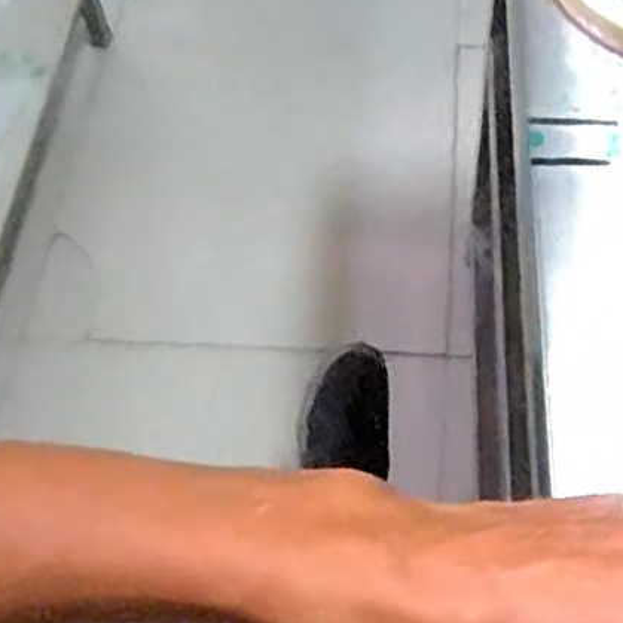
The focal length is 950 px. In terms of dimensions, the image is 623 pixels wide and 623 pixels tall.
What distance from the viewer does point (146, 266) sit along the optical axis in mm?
1603

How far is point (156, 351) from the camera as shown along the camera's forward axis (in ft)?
4.638

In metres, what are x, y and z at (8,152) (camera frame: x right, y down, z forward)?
(-0.424, -0.223, 1.356)

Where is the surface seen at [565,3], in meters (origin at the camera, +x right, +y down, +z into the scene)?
(0.139, -0.168, 0.511)

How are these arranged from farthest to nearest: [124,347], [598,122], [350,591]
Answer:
[124,347] > [598,122] > [350,591]

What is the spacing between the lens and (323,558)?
0.296 meters

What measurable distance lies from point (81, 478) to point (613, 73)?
1.100 ft

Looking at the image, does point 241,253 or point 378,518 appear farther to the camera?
point 241,253

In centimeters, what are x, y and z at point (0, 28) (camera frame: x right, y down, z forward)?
(-52.2, -47.6, 163.0)

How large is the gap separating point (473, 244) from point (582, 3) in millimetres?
784

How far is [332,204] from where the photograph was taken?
5.257ft

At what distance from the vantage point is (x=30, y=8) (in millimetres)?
1601

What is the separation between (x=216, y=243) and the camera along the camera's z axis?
1.622m

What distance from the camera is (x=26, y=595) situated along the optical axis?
0.309m

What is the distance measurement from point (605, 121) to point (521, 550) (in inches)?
10.16

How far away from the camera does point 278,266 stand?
1.614m

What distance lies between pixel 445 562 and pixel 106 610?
0.112 metres

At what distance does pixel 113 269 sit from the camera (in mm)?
1584

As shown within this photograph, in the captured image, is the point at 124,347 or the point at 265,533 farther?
the point at 124,347

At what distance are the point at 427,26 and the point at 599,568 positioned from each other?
1536 millimetres

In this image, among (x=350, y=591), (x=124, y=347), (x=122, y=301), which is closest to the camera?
(x=350, y=591)

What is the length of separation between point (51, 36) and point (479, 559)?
1.492 m
